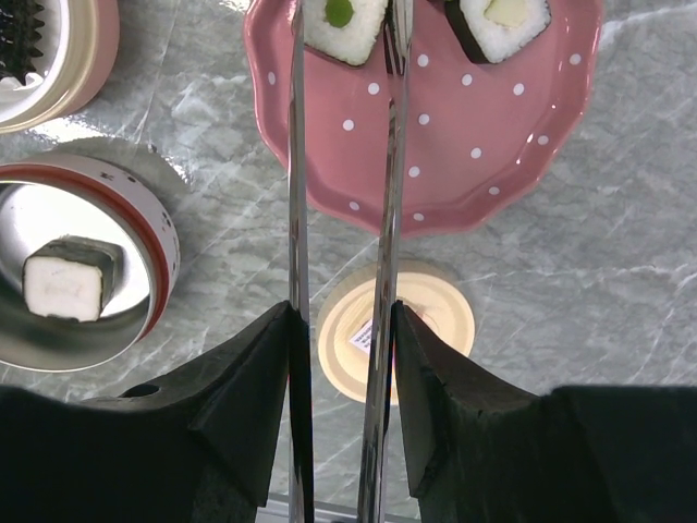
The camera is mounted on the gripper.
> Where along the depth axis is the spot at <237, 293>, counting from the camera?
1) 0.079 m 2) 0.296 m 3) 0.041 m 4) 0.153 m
2
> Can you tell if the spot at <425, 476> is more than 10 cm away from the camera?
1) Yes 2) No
2
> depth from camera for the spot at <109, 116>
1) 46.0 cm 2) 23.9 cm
2
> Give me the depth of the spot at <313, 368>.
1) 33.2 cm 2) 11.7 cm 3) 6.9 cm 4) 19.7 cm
1
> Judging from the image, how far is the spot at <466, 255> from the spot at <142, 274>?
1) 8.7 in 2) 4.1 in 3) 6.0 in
1
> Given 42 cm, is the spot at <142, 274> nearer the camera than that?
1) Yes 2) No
1
